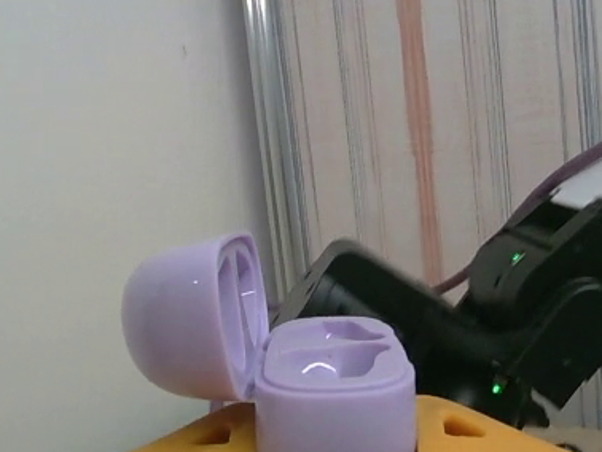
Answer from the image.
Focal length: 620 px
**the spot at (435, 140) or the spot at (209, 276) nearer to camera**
Pretty sure it's the spot at (209, 276).

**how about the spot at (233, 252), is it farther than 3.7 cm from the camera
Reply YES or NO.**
YES

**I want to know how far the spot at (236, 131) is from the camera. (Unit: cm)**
I'd say 102.0 cm.

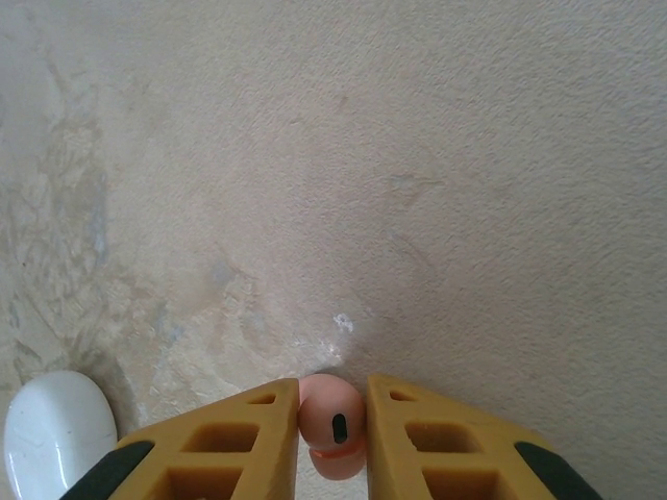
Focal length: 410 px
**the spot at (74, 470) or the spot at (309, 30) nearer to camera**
Pretty sure it's the spot at (309, 30).

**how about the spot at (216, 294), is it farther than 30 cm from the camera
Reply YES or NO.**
NO

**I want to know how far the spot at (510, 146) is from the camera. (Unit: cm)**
I'd say 8.1 cm.

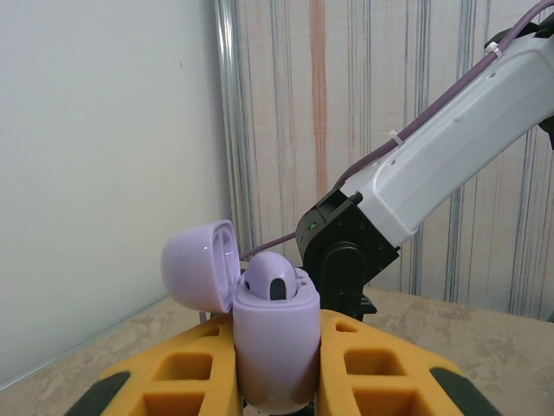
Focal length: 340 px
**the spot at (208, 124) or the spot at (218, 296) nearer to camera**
Pretty sure it's the spot at (218, 296).

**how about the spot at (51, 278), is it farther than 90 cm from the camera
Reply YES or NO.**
NO

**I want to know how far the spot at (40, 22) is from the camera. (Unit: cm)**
I'd say 57.0 cm.

